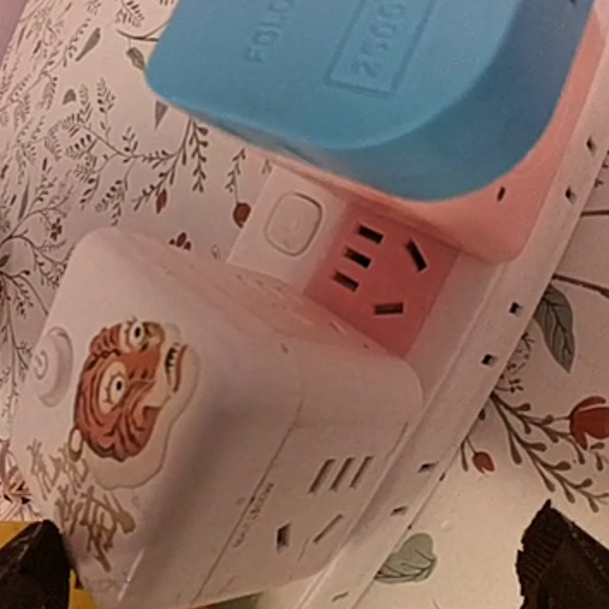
Relative position in the image: is the tiger sticker located at (123, 391) right or left of the strip located at (473, 320)? Return JSON. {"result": "left"}
Which vertical direction in the image should the gripper move in to line up with the tiger sticker located at (123, 391)? Return JSON. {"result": "up"}
